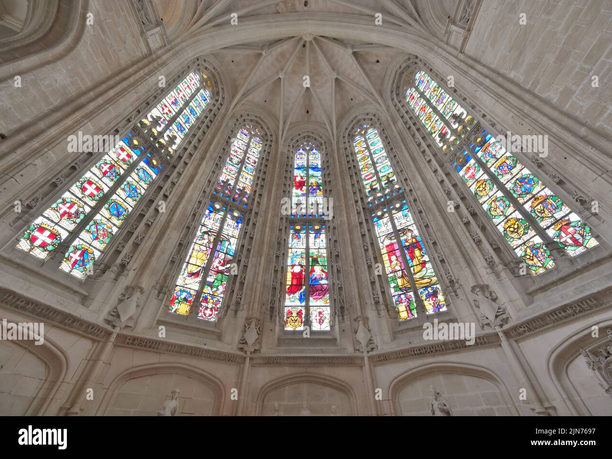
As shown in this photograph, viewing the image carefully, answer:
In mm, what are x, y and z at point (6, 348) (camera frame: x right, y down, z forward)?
(-5471, 2164, 5046)

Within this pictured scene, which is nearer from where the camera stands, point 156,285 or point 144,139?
point 156,285

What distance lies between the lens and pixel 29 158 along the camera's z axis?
5359 mm

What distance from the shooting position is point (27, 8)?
6.09 m

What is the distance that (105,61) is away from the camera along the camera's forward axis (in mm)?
7082

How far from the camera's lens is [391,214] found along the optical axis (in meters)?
11.0

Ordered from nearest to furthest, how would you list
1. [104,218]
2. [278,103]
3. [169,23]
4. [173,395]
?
[173,395]
[104,218]
[169,23]
[278,103]

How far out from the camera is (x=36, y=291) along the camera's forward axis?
18.5 feet

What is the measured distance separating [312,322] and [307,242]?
3.35 metres

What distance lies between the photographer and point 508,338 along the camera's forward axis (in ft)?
20.7

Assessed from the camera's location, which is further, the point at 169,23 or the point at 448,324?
the point at 169,23

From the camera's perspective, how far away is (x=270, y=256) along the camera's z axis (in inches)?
416

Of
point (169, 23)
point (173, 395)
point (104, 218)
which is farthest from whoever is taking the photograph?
point (169, 23)

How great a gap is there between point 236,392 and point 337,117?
14458mm

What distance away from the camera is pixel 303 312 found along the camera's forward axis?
942cm

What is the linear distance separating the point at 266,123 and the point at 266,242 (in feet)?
26.8

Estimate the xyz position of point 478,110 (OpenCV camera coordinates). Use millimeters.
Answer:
(5207, -3588, 8327)

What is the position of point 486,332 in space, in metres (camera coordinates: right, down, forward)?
(4.35, 2.48, 6.64)

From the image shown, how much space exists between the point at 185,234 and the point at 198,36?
24.4 ft

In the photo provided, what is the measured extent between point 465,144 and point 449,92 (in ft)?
7.03

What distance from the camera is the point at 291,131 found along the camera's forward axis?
632 inches

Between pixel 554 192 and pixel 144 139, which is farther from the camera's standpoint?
pixel 144 139

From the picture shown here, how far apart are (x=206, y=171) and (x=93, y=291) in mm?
5967
